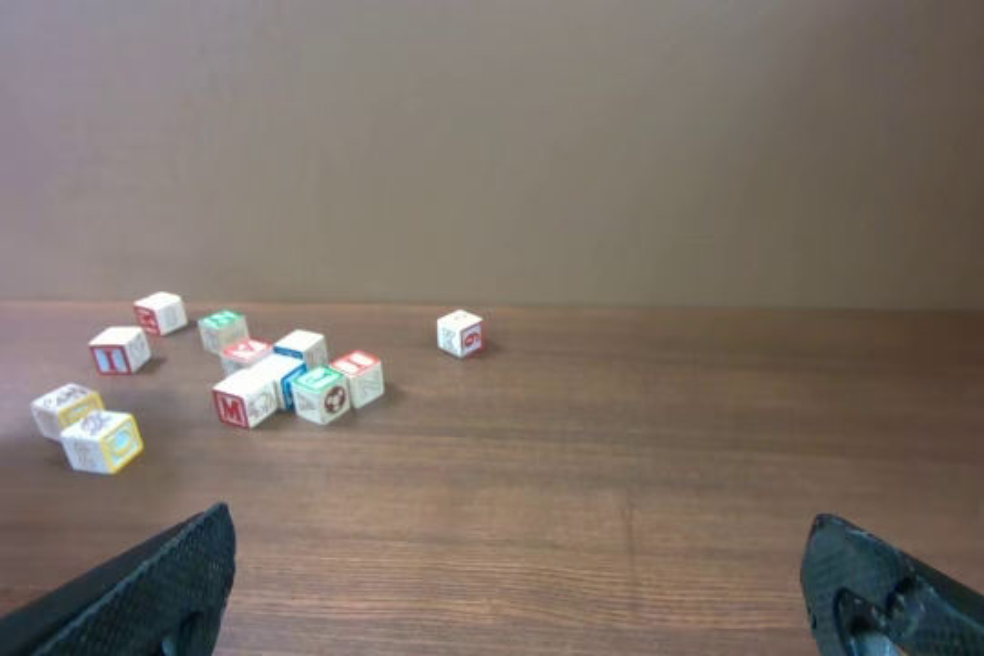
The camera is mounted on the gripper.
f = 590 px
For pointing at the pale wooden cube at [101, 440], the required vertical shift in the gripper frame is down.
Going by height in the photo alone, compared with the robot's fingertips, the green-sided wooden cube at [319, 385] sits higher.
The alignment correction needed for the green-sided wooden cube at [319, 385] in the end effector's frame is 147 millimeters left and 146 millimeters down.
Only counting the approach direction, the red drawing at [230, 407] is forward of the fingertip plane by 291 millimeters.
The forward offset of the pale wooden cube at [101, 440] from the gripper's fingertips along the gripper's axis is 236 millimeters.
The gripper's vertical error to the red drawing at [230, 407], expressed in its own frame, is 160 millimeters down.
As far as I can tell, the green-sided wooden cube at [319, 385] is 429 millimeters from the camera.
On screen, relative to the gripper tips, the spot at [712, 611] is lower.
